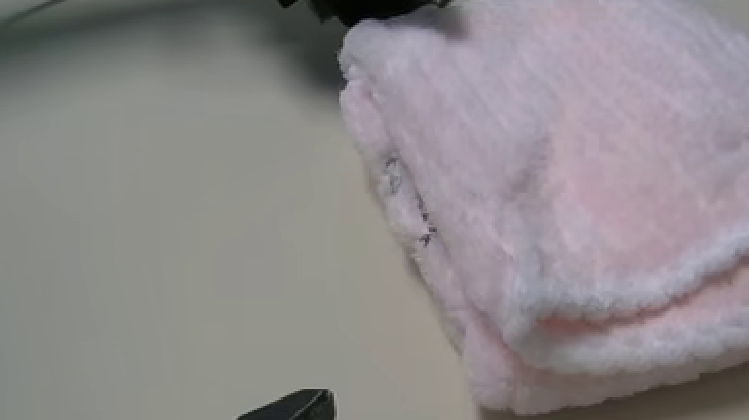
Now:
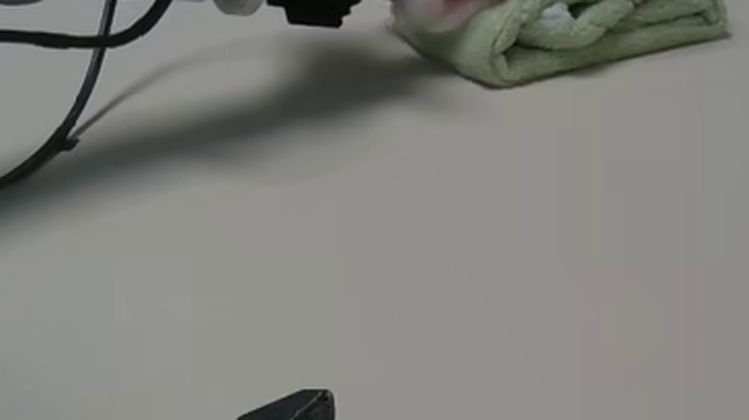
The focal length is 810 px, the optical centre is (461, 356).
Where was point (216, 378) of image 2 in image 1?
[225, 219]
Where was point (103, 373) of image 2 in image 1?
[106, 216]
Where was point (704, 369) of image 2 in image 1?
hidden
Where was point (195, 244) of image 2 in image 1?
[184, 90]
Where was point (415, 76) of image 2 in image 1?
out of view
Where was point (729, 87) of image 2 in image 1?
out of view
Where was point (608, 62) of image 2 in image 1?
out of view
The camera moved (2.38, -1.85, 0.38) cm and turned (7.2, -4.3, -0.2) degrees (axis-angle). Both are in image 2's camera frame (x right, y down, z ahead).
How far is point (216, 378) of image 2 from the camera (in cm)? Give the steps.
Match in image 1: (225, 219)
Lens distortion: small
Corrected for the turn = (225, 219) rotated by (-7.2, 4.3, 0.2) degrees = (293, 323)
Disparity in x = 293 - 216 = 77 px
Pixels from centre = 293 - 461 = -168 px
Depth = (focal length * move right - pixels from centre * move ahead) / disparity = (810 * 2.38 - (-168) * 0.38) / 77 = (1927.8 - (-63.84)) / 77 = 1991.64 / 77 = 25.9 cm
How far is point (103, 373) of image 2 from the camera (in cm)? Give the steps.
Match in image 1: (106, 216)
Lens distortion: small
Corrected for the turn = (106, 216) rotated by (-7.2, 4.3, 0.2) degrees = (181, 321)
Disparity in x = 181 - 103 = 78 px
Pixels from centre = 181 - 461 = -280 px
Depth = (focal length * move right - pixels from centre * move ahead) / disparity = (810 * 2.38 - (-280) * 0.38) / 78 = (1927.8 - (-106.4)) / 78 = 2034.2 / 78 = 26.1 cm
